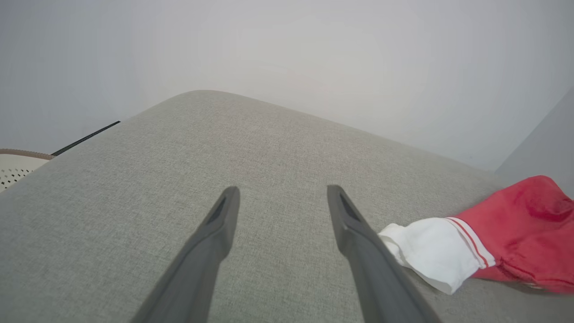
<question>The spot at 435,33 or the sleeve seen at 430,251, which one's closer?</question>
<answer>sleeve seen at 430,251</answer>
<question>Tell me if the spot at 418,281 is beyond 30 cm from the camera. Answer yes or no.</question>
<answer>no</answer>
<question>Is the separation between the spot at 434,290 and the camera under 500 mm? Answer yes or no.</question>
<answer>yes</answer>
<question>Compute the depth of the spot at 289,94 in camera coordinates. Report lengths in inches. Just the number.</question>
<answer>26.5</answer>
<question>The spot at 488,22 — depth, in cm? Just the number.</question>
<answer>47.2</answer>
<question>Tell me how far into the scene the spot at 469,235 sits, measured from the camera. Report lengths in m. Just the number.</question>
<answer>0.208</answer>
